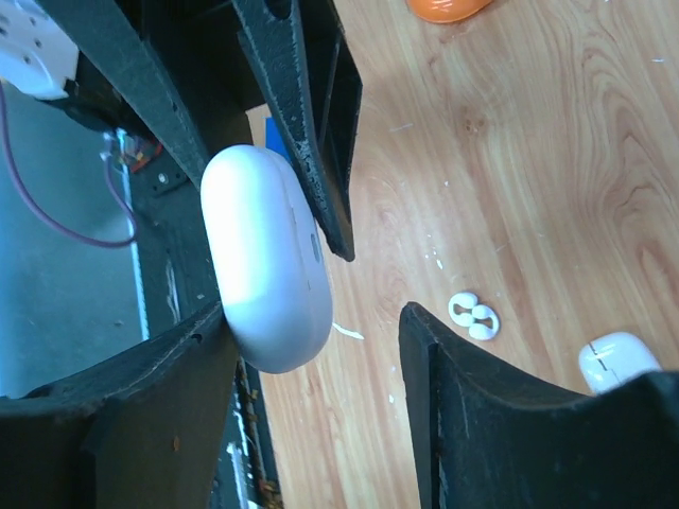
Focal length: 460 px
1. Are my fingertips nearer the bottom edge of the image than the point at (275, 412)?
No.
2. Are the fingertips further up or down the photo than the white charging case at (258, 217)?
Down.
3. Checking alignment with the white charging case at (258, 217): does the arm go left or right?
Left.
